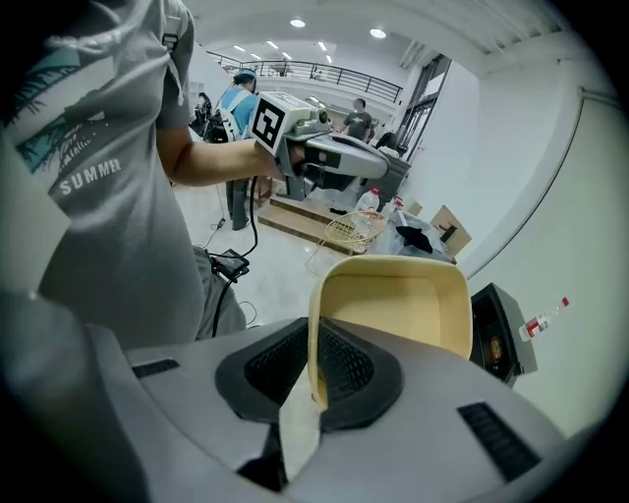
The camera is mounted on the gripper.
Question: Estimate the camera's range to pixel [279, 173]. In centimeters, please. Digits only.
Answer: 23.0

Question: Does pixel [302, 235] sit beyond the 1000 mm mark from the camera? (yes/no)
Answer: yes

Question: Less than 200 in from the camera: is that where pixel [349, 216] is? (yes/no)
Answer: yes

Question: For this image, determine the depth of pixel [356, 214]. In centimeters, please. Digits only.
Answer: 177.8

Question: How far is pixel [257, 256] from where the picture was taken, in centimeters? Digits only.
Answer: 147.5

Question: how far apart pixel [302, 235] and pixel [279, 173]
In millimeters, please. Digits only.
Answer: 1557

